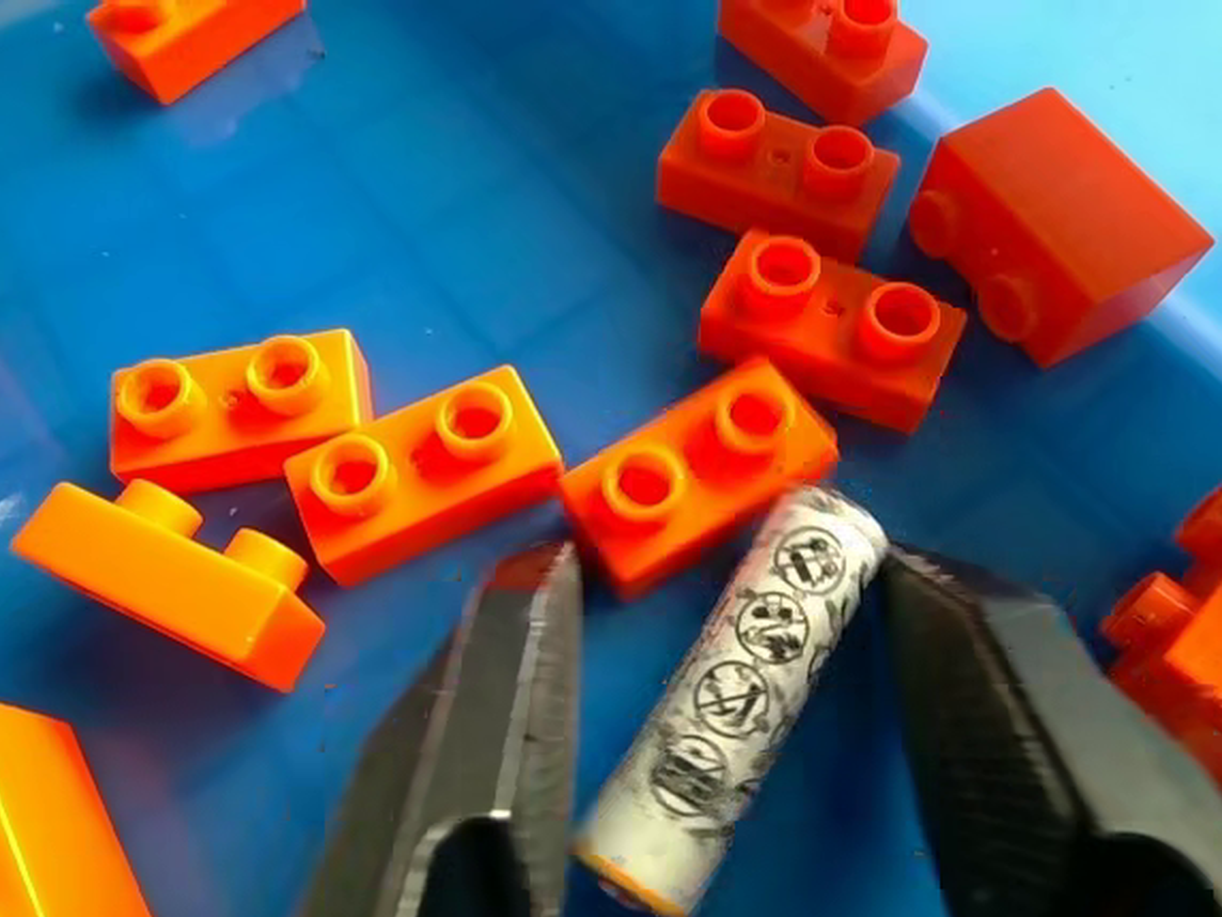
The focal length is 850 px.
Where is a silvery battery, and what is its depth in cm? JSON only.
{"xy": [656, 828], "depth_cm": 8.1}
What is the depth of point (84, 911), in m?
0.08
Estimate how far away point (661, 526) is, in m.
0.10
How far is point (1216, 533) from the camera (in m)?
0.10
